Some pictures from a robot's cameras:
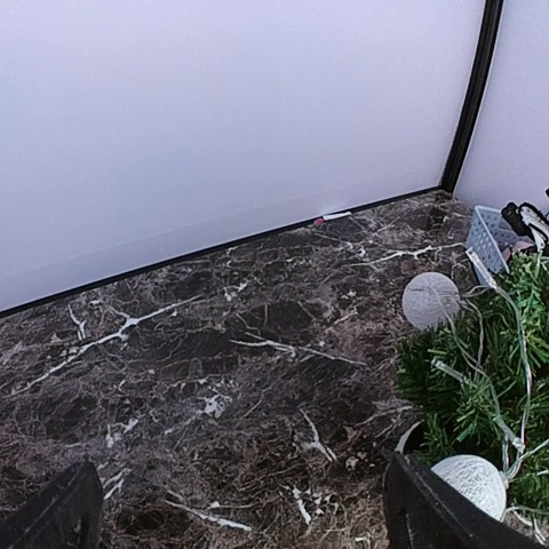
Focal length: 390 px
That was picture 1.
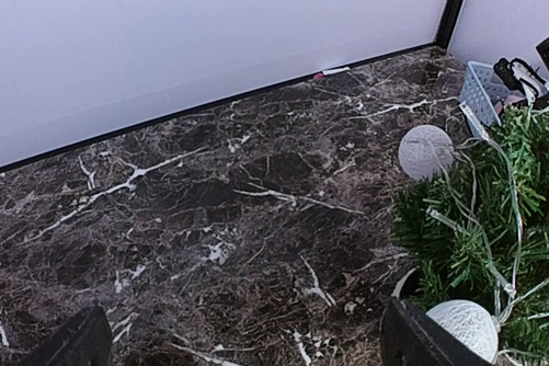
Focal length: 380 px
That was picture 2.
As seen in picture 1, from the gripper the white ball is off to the right.
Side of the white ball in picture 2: right.
